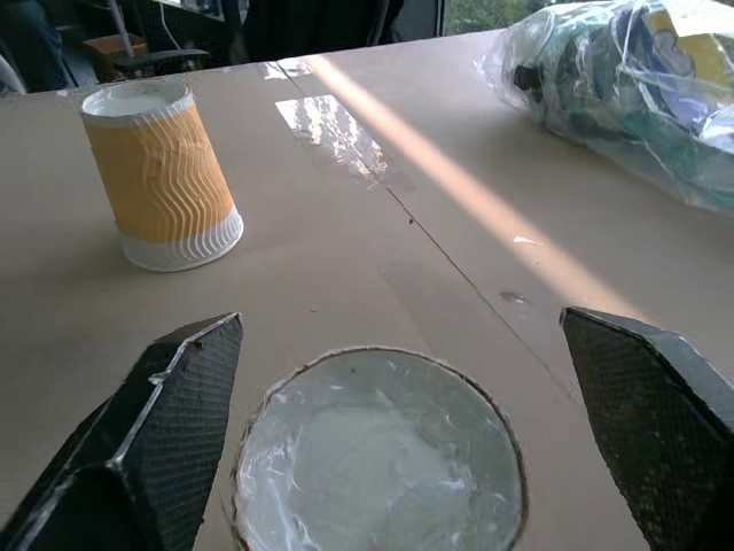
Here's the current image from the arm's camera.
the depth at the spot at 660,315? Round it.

22 cm

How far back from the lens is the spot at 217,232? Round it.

25 cm

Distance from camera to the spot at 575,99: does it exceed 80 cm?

no

